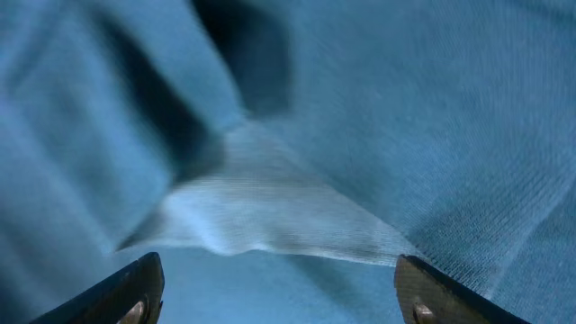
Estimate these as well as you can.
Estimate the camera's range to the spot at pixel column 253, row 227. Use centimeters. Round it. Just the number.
13

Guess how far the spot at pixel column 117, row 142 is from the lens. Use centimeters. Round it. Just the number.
14

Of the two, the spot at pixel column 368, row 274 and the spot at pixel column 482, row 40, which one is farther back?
spot at pixel column 368, row 274

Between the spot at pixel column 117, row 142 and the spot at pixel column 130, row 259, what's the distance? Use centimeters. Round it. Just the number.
7

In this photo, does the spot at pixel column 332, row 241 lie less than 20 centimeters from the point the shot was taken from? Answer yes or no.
Yes

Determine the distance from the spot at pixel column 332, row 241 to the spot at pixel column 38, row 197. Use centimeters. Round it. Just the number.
17

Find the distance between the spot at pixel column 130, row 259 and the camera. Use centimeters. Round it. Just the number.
16

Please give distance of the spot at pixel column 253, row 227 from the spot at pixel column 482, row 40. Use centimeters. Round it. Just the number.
11

